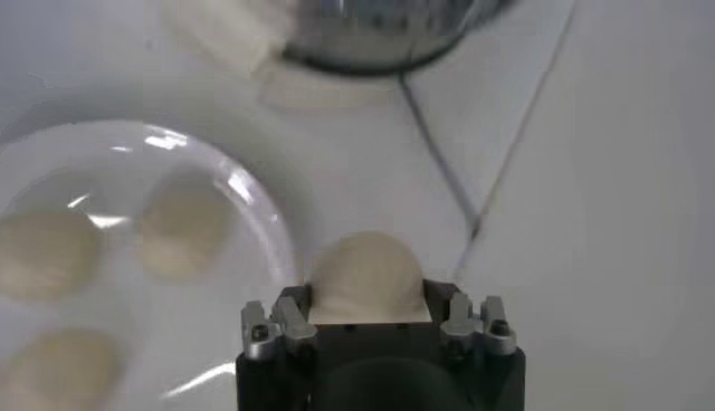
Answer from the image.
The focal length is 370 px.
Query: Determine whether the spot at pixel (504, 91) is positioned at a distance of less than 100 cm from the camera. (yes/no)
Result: yes
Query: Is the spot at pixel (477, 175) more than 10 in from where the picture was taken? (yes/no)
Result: yes
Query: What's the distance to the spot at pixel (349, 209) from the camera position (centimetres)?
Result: 44.3
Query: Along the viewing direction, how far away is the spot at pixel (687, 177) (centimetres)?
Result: 67.3
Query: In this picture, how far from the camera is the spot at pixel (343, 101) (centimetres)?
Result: 43.8
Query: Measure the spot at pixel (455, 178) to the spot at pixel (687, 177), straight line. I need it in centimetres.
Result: 51.0
